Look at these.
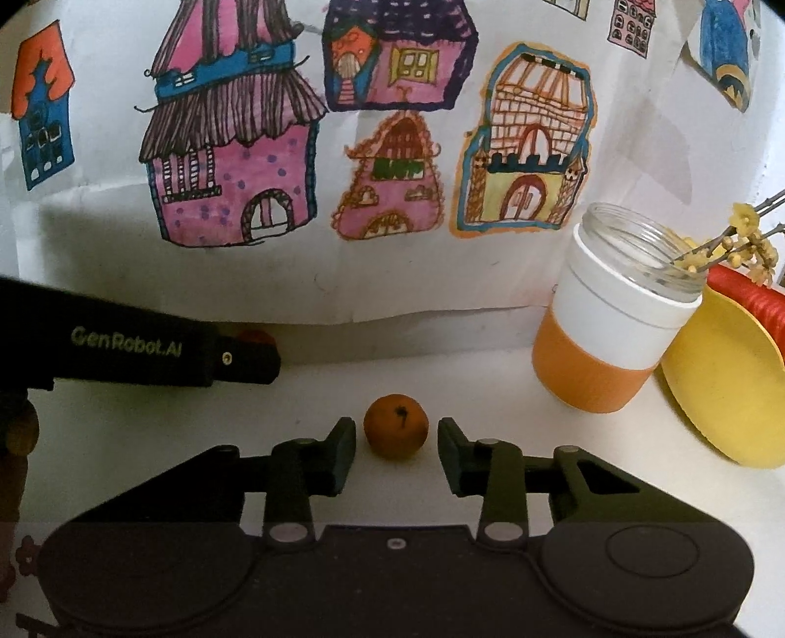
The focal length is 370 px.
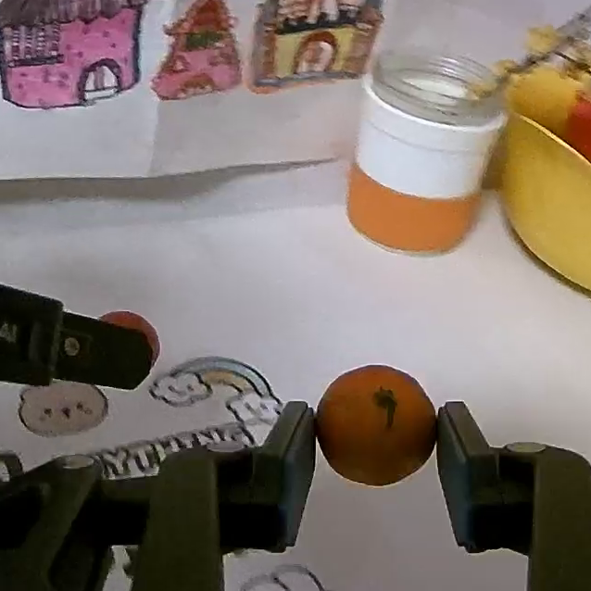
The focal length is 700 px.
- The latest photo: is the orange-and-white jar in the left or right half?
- Right.
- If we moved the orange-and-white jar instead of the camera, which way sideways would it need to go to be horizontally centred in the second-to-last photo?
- Left.
